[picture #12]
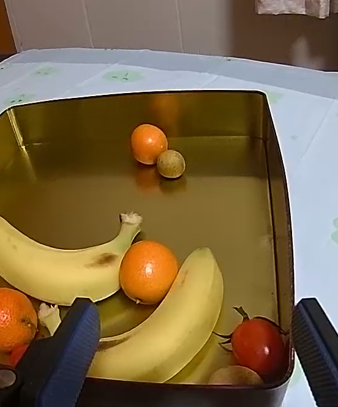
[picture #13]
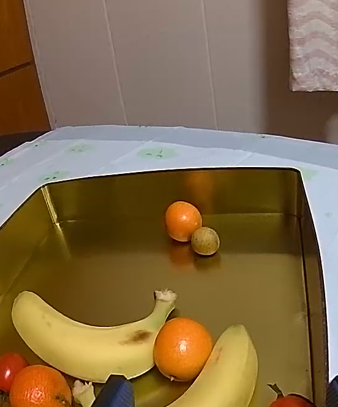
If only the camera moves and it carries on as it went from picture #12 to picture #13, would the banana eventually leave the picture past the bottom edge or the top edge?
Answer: The bottom edge
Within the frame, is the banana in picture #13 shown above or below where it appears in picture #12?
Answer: Below
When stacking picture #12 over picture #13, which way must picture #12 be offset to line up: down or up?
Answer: Down
